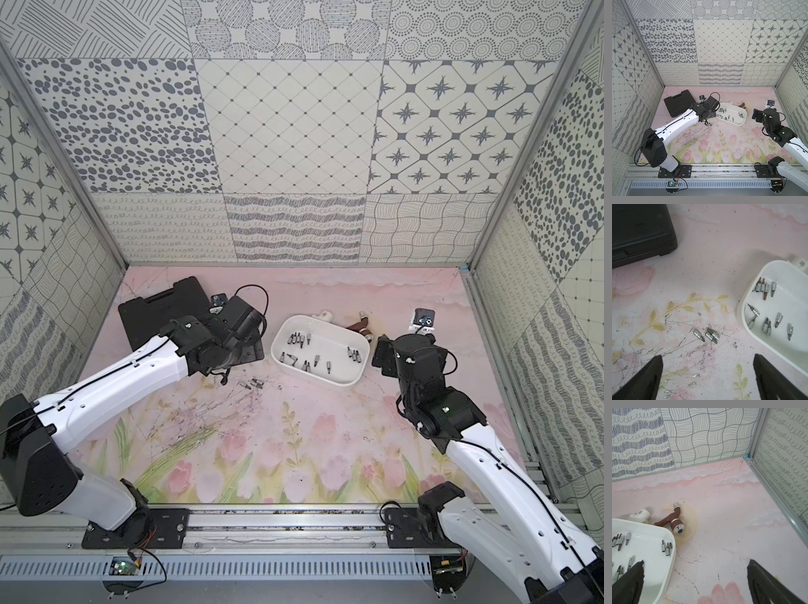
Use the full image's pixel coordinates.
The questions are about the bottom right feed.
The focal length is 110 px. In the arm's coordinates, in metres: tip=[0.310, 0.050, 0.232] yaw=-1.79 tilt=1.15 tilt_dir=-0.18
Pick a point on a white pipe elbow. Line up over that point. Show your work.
White pipe elbow: at (640, 515)
Spot straight below the gripper: (703, 587)
Offset right in the picture ≈ -0.193 m
Offset up in the picture ≈ 0.172 m
Picture right, in the arm's axes = (cos(yaw), sin(yaw)) = (cos(-1.79), sin(-1.79)) = (-0.217, -0.976)
Picture up, in the arm's axes = (-sin(yaw), cos(yaw)) = (0.976, -0.217)
Move = offset right × picture right + offset up × picture up = -0.193 × (-0.217, -0.976) + 0.172 × (0.976, -0.217) = (0.210, 0.151) m
Goal = tip + move = (0.310, 0.050) + (0.210, 0.151) = (0.520, 0.201) m
Length of the move = √(0.210² + 0.151²) = 0.259 m
Lined up before the move (within 0.02 m)? 0.259 ≥ 0.02, so no
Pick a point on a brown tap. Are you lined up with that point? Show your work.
Brown tap: at (673, 520)
Spot straight below the gripper: (703, 587)
Offset right in the picture ≈ -0.088 m
Offset up in the picture ≈ 0.159 m
Picture right, in the arm's axes = (cos(yaw), sin(yaw)) = (cos(-1.79), sin(-1.79)) = (-0.217, -0.976)
Picture up, in the arm's axes = (-sin(yaw), cos(yaw)) = (0.976, -0.217)
Move = offset right × picture right + offset up × picture up = -0.088 × (-0.217, -0.976) + 0.159 × (0.976, -0.217) = (0.174, 0.051) m
Goal = tip + move = (0.310, 0.050) + (0.174, 0.051) = (0.484, 0.101) m
Length of the move = √(0.174² + 0.051²) = 0.181 m
Lined up (within 0.02 m)? 0.181 ≥ 0.02, so no
